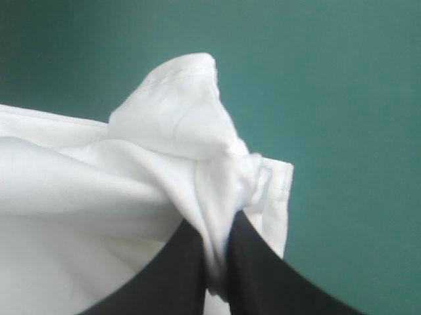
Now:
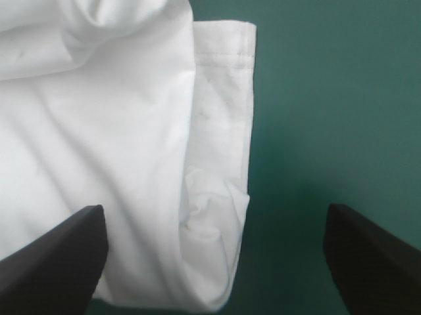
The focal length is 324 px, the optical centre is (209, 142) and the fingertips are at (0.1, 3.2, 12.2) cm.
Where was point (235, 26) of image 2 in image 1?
[281, 166]
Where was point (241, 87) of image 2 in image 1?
[280, 218]
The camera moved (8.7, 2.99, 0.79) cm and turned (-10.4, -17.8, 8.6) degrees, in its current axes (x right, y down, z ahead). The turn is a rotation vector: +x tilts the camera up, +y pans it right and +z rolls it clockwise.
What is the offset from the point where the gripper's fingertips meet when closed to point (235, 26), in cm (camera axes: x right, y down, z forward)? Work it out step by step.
In image 1: (281, 166)
Lens distortion: small
Without the rotation = (281, 166) rotated by (10.4, 17.8, -8.6) degrees = (398, 85)
Disparity in x = 398 - 235 = 163 px
Pixels from centre = 398 - 209 = 189 px
Depth = (focal length · move right - pixels from centre · move ahead) / disparity = (324 · 8.7 - 189 · 0.79) / 163 = (2818.8 - 149.31) / 163 = 2669.49 / 163 = 16.4 cm
Right of the camera = (x - centre x) · depth / focal length = (235 - 209) · 16.4 / 324 = 1.3 cm
Down from the camera = (y - centre y) · depth / focal length = (26 - 142) · 16.4 / 324 = -5.9 cm
From the fingertips = (right, down, depth) - fingertips = (1.3, -5.9, 16.4) - (0.1, 3.2, 12.2) = (1.2, -9.1, 4.2) cm
Would the fingertips close on that exact spot? no
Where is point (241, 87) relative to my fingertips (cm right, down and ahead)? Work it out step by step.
In image 1: (280, 218)
Lens distortion: small
Without the rotation = (280, 218) rotated by (10.4, 17.8, -8.6) degrees = (402, 143)
Disparity in x = 402 - 241 = 161 px
Pixels from centre = 402 - 209 = 193 px
Depth = (focal length · move right - pixels from centre · move ahead) / disparity = (324 · 8.7 - 193 · 0.79) / 161 = (2818.8 - 152.47) / 161 = 2666.33 / 161 = 16.6 cm
Right of the camera = (x - centre x) · depth / focal length = (241 - 209) · 16.6 / 324 = 1.6 cm
Down from the camera = (y - centre y) · depth / focal length = (87 - 142) · 16.6 / 324 = -2.8 cm
From the fingertips = (right, down, depth) - fingertips = (1.6, -2.8, 16.6) - (0.1, 3.2, 12.2) = (1.5, -6.0, 4.4) cm
Would the fingertips close on that exact spot? no
